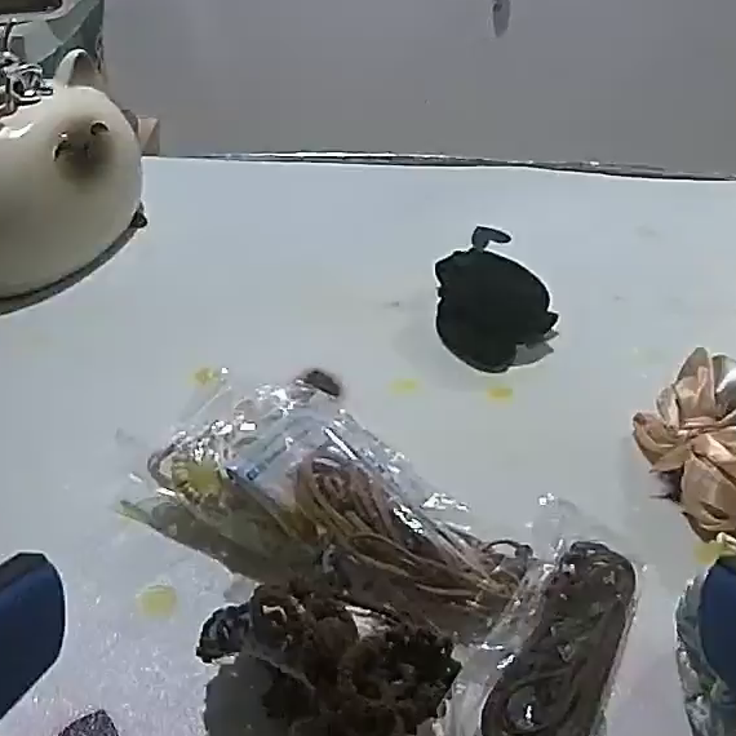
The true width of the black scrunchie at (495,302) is 6 centimetres.
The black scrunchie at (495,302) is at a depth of 55 centimetres.
